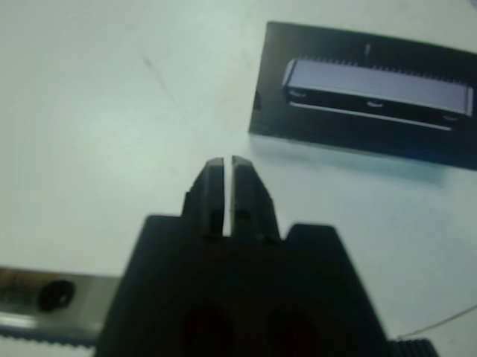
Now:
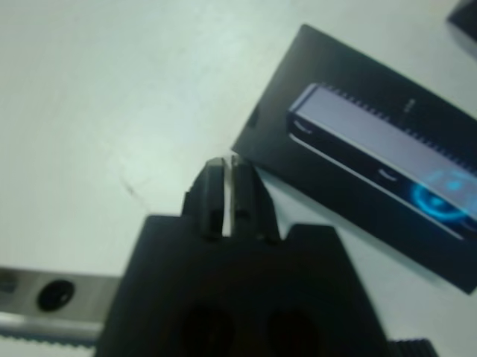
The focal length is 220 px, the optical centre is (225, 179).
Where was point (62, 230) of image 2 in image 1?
[66, 111]
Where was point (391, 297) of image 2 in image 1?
[374, 179]
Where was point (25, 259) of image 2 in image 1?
[19, 143]
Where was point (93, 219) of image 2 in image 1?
[103, 99]
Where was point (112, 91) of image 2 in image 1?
out of view
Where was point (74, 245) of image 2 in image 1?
[78, 127]
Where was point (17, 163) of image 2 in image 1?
[30, 41]
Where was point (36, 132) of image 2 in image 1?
[57, 10]
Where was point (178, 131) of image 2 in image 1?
[204, 15]
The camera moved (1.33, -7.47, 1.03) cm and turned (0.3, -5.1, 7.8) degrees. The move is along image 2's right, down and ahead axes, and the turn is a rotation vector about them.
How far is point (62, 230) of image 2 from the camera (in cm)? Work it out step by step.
Match in image 1: (66, 111)
Lens distortion: small
With the camera's turn undone = (66, 111) rotated by (-0.3, 5.1, -7.8) degrees = (87, 136)
Parallax in y = 136 - 230 = -94 px
Pixels from centre = 136 - 179 = -43 px
Depth = (focal length * move down - pixels from centre * move ahead) / parallax = (220 * (-7.47) - (-43) * 1.03) / (-94) = (-1643.4 - (-44.29)) / (-94) = -1599.11 / (-94) = 17.0 cm
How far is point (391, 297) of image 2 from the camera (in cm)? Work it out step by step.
Match in image 1: (374, 179)
Lens distortion: small
With the camera's turn undone = (374, 179) rotated by (-0.3, 5.1, -7.8) degrees = (403, 157)
Parallax in y = 157 - 297 = -140 px
Pixels from centre = 157 - 179 = -22 px
Depth = (focal length * move down - pixels from centre * move ahead) / parallax = (220 * (-7.47) - (-22) * 1.03) / (-140) = (-1643.4 - (-22.66)) / (-140) = -1620.74 / (-140) = 11.6 cm
